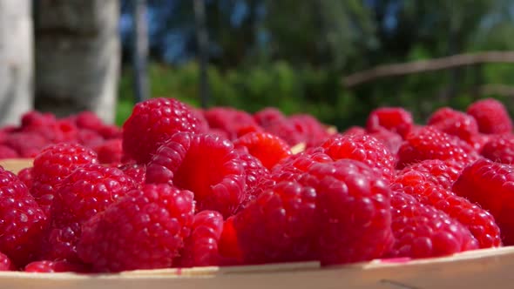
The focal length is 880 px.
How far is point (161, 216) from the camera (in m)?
0.15
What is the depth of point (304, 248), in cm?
14.5
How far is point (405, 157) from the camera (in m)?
0.22
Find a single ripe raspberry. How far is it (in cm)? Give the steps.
Position in the image: (451, 206)
Edges: (399, 174), (501, 240)
Size in the image = √((501 - 399)² + (240 - 174)²) = 121 px
True size ≈ 2.3 cm
Depth = focal length · true size / size in the image = 880 · 2.3 / 121 = 16.7 cm
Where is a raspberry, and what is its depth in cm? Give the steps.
Position in the image: (138, 230)
Edges: (80, 258), (193, 204)
Size in the image = √((193 - 80)² + (258 - 204)²) = 125 px
True size ≈ 2.1 cm
Depth = focal length · true size / size in the image = 880 · 2.1 / 125 = 14.8 cm
